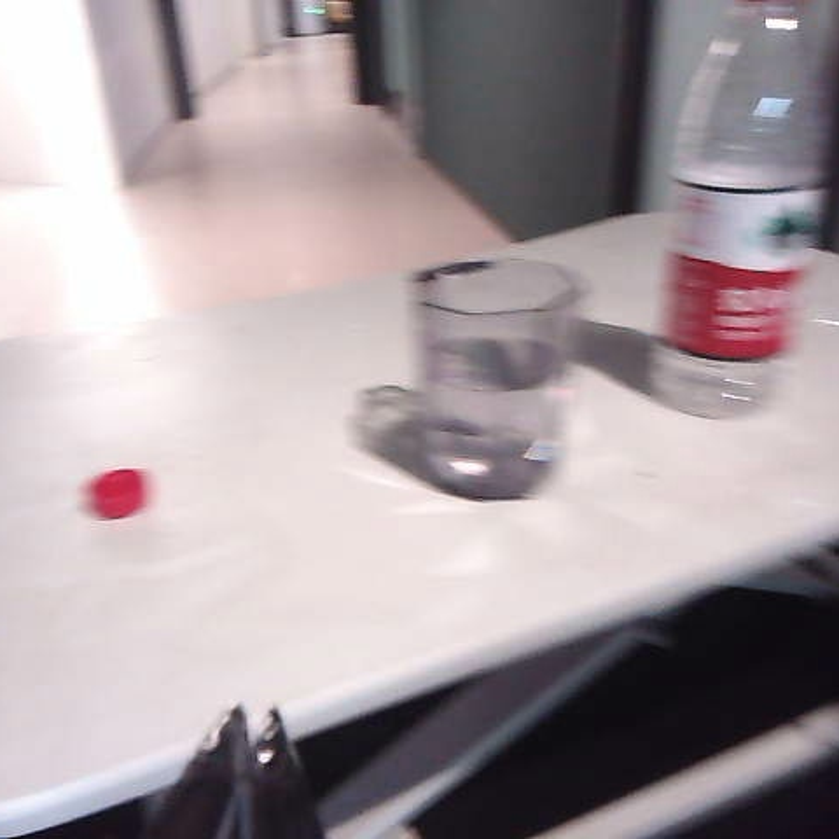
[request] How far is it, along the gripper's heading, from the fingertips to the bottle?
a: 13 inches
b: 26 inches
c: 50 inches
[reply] a
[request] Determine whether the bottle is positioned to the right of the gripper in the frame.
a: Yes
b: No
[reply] a
